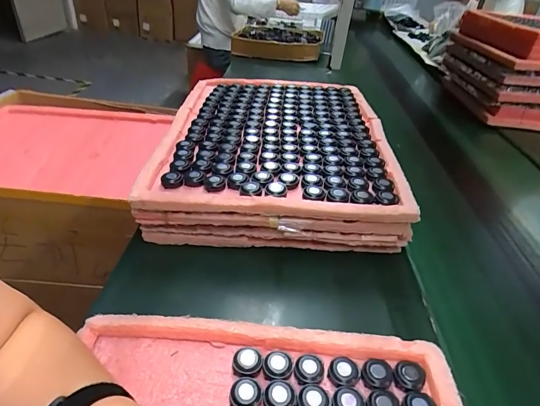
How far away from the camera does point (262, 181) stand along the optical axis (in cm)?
49.1

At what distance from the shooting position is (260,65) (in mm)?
1549

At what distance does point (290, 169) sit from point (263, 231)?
99 mm

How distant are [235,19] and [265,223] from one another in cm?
183.8

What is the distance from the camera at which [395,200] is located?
18.88 inches

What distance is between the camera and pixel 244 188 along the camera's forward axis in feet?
1.55

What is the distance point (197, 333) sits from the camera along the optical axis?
1.230ft

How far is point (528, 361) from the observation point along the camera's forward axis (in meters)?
0.49

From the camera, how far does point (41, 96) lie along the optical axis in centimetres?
100.6

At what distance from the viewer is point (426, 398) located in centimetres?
33.2

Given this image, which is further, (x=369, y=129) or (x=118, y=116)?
(x=118, y=116)

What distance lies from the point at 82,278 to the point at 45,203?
18.0cm

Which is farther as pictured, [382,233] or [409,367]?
[382,233]

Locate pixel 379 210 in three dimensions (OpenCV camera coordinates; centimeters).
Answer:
(13.8, 0.9, 45.3)

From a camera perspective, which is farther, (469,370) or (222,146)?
(222,146)

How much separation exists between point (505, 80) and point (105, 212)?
104.9 centimetres

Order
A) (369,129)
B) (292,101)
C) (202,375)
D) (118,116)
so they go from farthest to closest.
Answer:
(118,116) → (292,101) → (369,129) → (202,375)

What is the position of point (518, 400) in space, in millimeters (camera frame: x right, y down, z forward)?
(315, 249, 454)

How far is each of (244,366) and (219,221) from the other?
191mm

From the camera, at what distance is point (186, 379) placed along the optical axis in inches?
13.55

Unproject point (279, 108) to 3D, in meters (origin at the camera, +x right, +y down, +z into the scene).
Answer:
(0.019, -0.190, 0.721)

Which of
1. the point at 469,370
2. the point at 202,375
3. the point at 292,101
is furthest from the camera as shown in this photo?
the point at 292,101

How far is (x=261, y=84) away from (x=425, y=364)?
662mm
